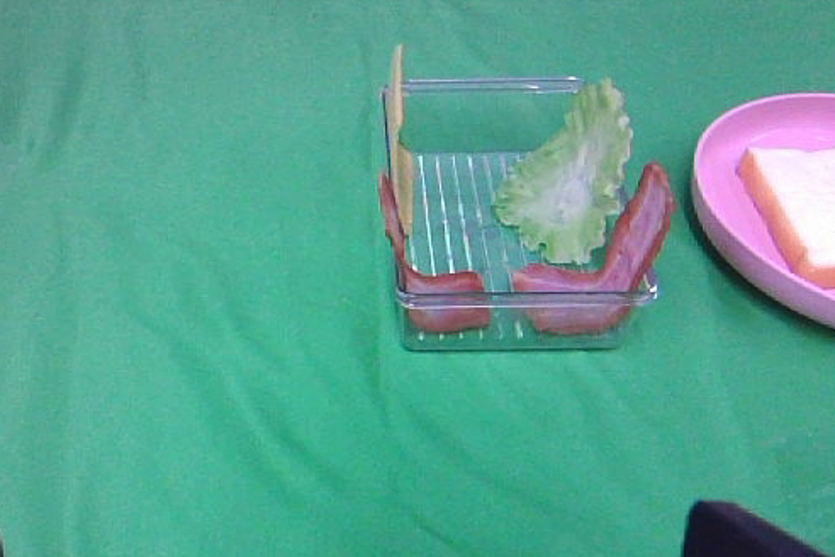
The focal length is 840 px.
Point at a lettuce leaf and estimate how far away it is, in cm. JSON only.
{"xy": [560, 191], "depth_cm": 52.4}
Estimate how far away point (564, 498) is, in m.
0.40
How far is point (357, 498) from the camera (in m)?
0.40
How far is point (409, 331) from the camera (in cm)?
46.4
